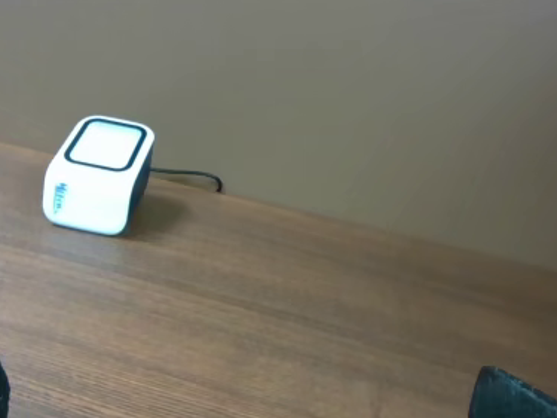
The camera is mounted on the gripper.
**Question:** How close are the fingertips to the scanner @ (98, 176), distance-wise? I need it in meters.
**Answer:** roughly 0.416 meters

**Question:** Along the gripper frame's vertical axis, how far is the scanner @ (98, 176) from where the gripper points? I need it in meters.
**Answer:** 0.097 meters down

